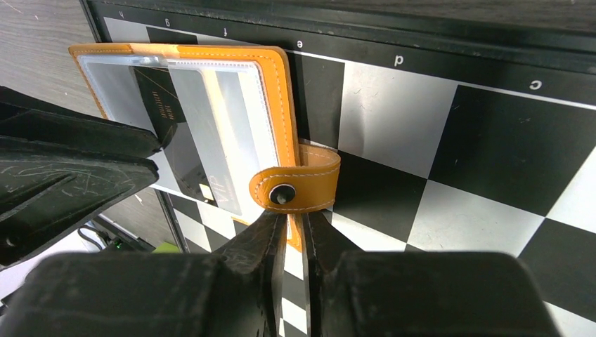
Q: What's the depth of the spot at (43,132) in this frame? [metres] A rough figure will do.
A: It's 0.15 metres away.
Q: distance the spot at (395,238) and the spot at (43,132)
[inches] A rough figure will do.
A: Around 7 inches.
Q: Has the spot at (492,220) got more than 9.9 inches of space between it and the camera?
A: no
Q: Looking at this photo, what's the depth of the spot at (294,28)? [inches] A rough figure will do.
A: Somewhere near 4 inches.
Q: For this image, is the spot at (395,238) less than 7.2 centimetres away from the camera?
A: no
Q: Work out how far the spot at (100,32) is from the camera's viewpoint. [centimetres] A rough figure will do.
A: Approximately 17 centimetres.
